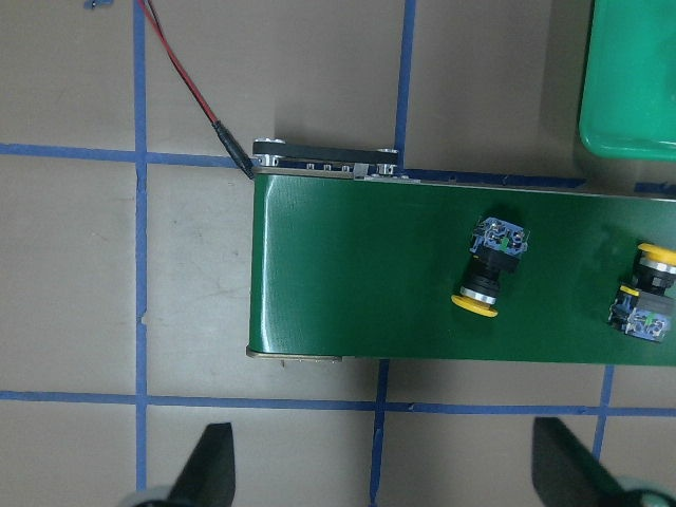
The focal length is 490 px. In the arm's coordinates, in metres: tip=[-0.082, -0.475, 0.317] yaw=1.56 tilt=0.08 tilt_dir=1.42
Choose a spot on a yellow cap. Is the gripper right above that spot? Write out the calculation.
Yellow cap: at (463, 301)
Where the gripper would land: (335, 288)
Error right in the image ≈ 0.104 m
Error up in the image ≈ -0.013 m
Image right, in the arm's axes = (cos(yaw), sin(yaw)) = (cos(1.56), sin(1.56)) = (0.011, 1.000)
Image up, in the arm's axes = (-sin(yaw), cos(yaw)) = (-1.000, 0.011)
Move = error right × image right + error up × image up = 0.104 × (0.011, 1.000) + (-0.013) × (-1.000, 0.011) = (0.014, 0.104) m
Target = tip + move = (-0.082, -0.475) + (0.014, 0.104) = (-0.068, -0.371) m
Length of the move = √(0.014² + 0.104²) = 0.105 m
Lined up (within 0.02 m)? 0.105 ≥ 0.02, so no
